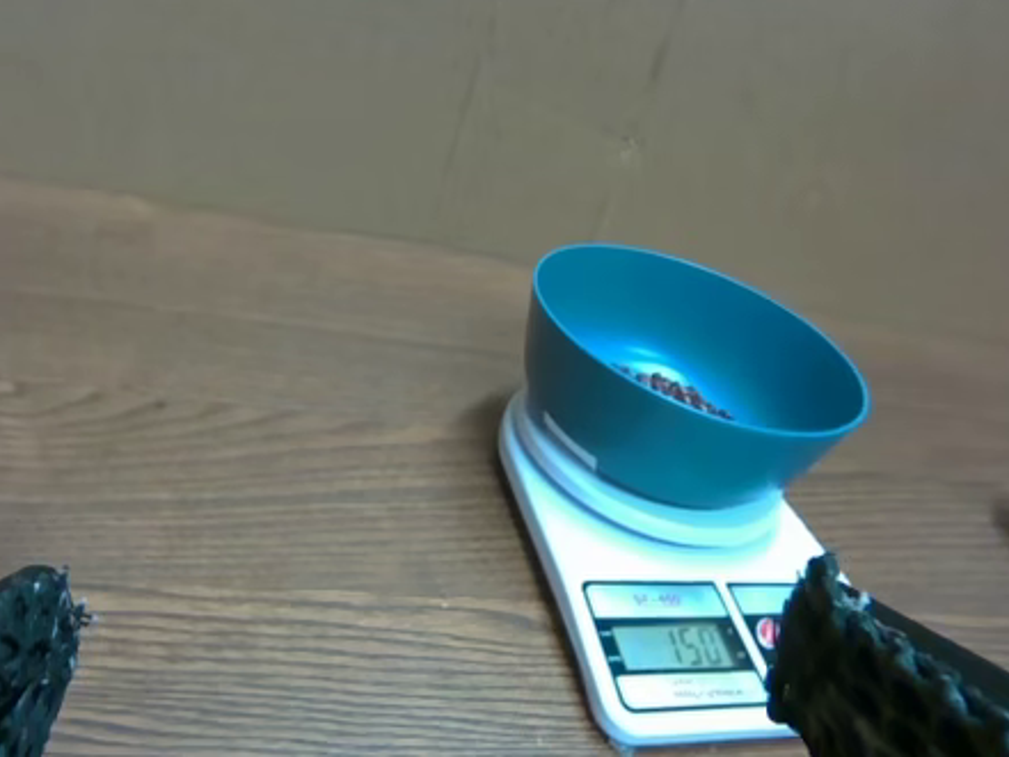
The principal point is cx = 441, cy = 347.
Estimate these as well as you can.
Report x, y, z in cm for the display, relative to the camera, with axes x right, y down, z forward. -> (9.7, 12.1, 30.2)
